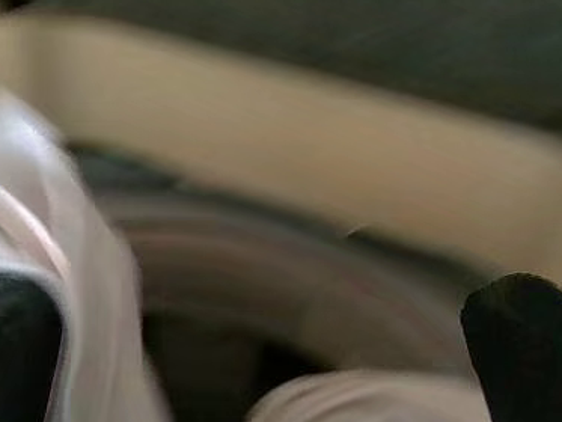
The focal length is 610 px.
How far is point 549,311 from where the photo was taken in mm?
85

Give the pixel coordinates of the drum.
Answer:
(306, 314)

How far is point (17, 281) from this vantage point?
0.287 feet

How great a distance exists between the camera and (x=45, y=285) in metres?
0.091

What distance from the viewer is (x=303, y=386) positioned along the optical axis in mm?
165

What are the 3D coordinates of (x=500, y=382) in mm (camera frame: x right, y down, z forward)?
(32, 25, 91)

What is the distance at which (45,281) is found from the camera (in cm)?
10.1

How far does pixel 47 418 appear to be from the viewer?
0.084 meters

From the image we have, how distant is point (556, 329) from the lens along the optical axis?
8.0 cm

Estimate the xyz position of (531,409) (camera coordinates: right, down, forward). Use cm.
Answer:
(3.3, 2.7, 8.3)

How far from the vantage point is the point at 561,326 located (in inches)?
3.17
